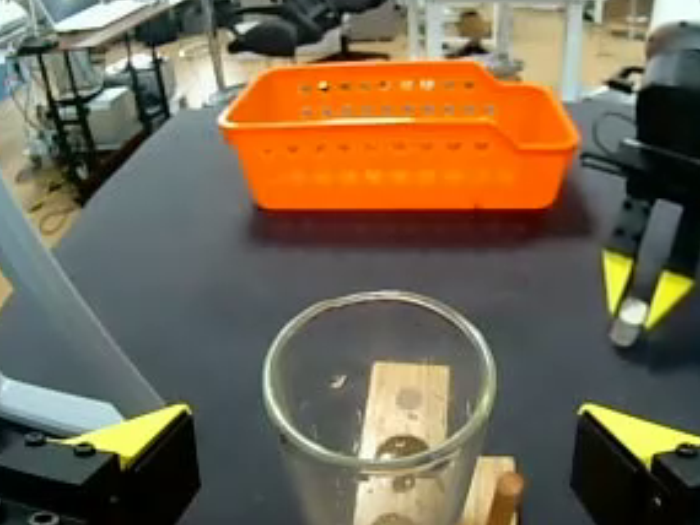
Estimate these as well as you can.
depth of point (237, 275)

389 mm

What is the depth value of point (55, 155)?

2408 mm

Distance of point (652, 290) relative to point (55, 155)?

2795 mm

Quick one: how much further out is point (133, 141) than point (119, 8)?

535 mm

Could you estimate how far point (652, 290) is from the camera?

333 mm

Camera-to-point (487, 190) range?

411 mm

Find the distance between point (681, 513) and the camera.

59 mm

